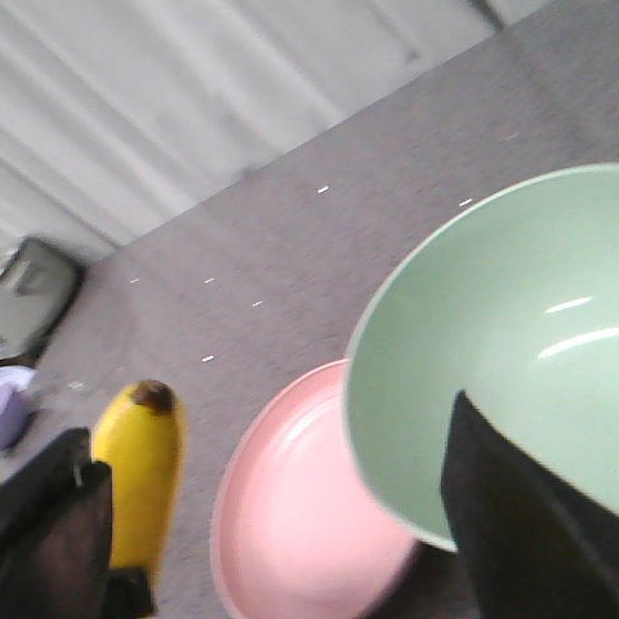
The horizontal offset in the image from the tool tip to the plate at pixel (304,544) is 2.6 cm right.
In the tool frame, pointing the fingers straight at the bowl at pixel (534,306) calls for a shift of 15.2 cm right and 6.3 cm down.
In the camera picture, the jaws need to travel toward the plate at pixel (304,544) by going down.
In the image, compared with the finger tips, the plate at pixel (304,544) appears lower.
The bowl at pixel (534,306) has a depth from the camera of 36.3 cm.
